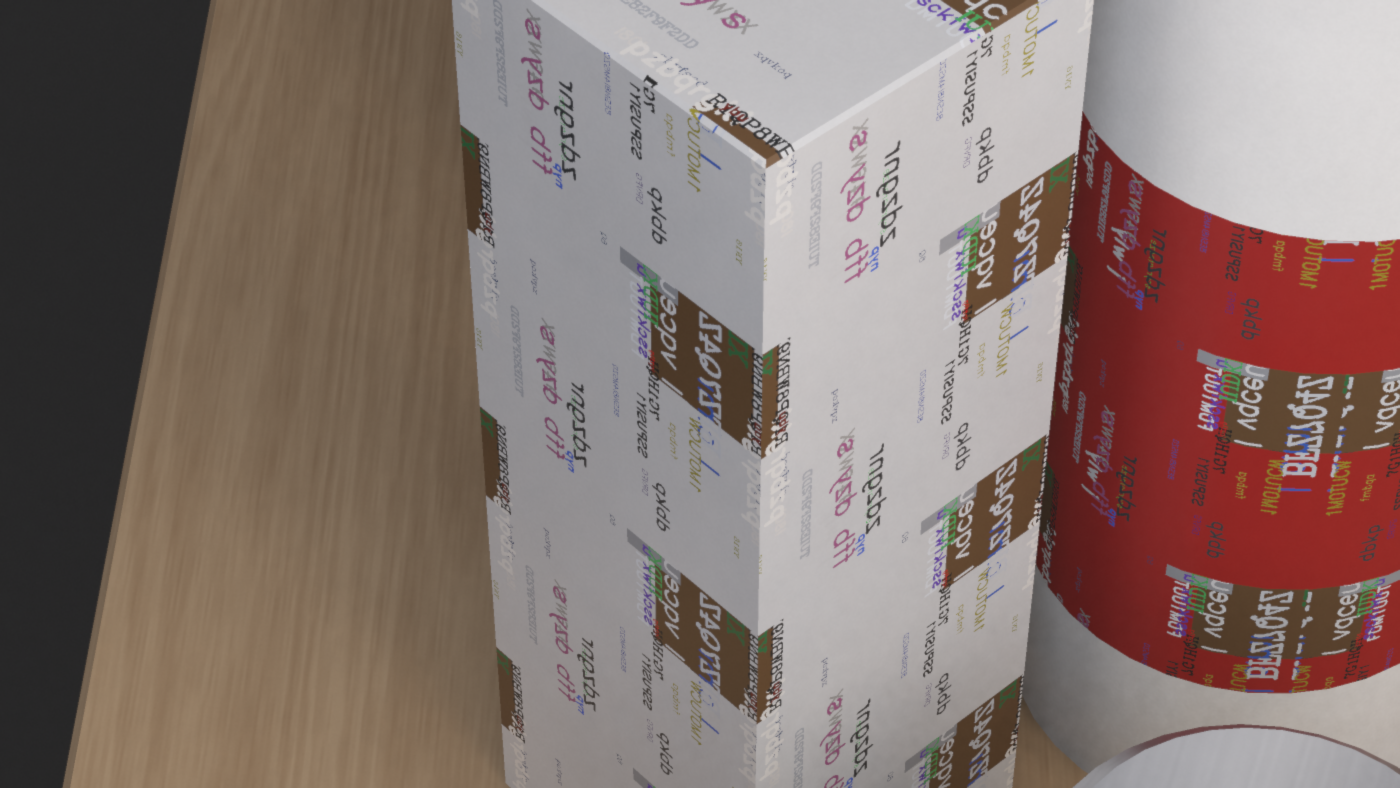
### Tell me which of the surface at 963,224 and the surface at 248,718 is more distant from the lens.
the surface at 248,718

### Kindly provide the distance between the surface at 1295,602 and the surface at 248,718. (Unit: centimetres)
roughly 21.1 cm

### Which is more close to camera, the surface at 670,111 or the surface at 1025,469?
the surface at 670,111

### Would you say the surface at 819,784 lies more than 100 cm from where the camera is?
nope

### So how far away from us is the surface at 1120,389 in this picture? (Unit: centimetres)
roughly 59.5 cm

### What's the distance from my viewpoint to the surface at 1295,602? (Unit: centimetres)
roughly 61.3 cm

